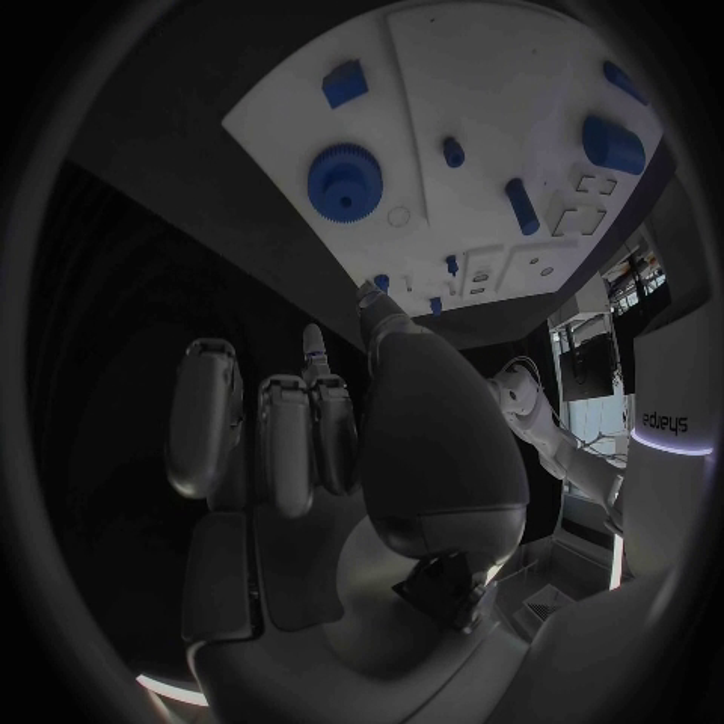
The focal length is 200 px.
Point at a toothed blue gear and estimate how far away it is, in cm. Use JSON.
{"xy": [346, 180], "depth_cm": 12.3}
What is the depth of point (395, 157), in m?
0.124
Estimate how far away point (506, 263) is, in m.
0.231
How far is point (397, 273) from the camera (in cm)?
26.9
